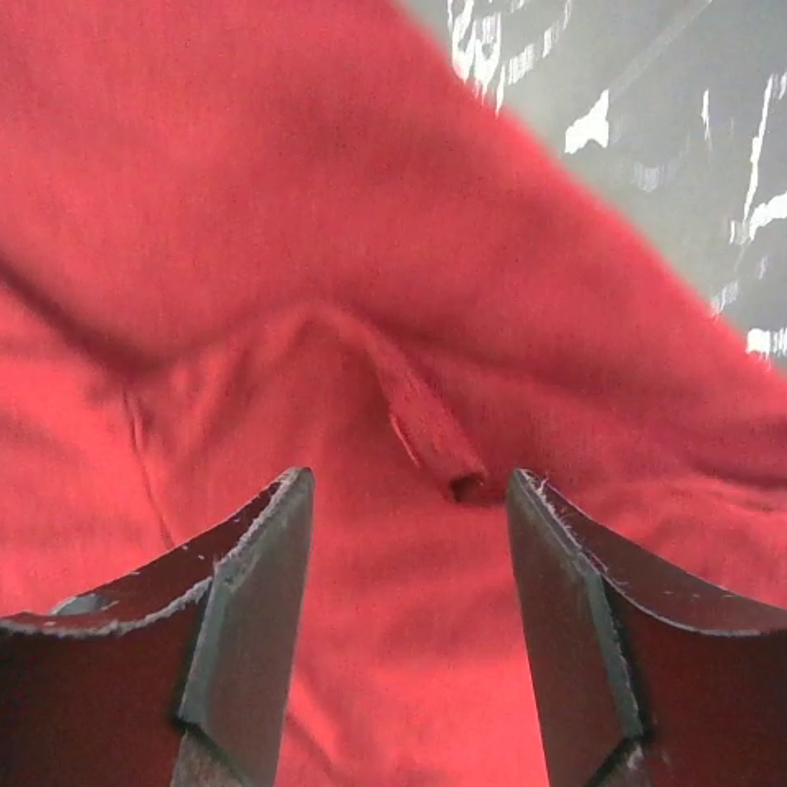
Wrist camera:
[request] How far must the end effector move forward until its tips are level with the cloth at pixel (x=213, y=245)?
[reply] 4.9 cm
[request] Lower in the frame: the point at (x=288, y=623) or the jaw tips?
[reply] the point at (x=288, y=623)
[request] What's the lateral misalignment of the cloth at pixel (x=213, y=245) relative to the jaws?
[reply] left 4.7 cm
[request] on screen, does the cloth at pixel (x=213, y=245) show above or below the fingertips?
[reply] above
